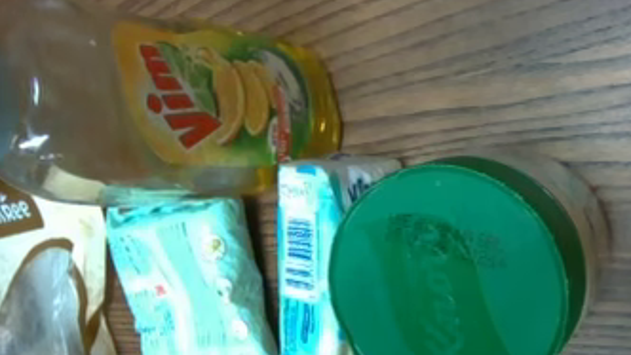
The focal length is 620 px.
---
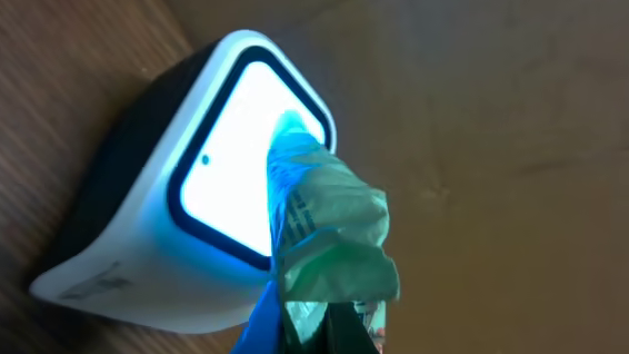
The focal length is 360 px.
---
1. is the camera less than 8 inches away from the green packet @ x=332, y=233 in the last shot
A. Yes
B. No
A
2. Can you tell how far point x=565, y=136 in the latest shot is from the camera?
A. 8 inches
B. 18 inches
A
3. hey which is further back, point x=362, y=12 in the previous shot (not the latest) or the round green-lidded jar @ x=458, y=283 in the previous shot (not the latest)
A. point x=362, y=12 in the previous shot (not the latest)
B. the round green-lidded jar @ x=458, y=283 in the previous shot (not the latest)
A
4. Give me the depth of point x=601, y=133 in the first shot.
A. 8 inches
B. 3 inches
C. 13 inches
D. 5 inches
A
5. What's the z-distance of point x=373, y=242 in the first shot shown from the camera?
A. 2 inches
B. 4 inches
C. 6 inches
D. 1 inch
C
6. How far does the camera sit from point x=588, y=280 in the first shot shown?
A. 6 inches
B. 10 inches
A
